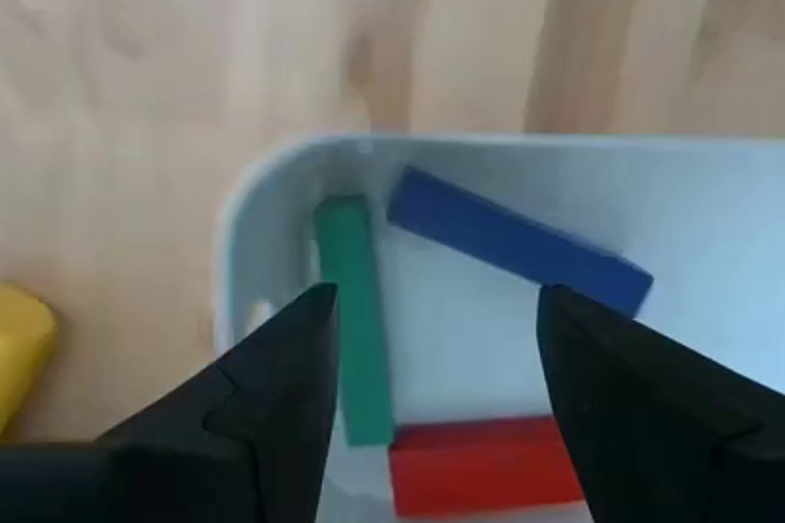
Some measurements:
(1) Suppose a straight sweep across the picture passes the green bar seen at (355, 319) and then the red bar seen at (477, 464). Does it end on the left or right side?
Solution: Right
(2) To put the blue bar seen at (515, 244) on the opposite side of the green bar seen at (355, 319) in the camera's view, should it be moved left or right?
Solution: Left
(3) Suppose the image is a map with north at the top. Is the blue bar seen at (515, 244) north of the red bar seen at (477, 464)?
Solution: Yes
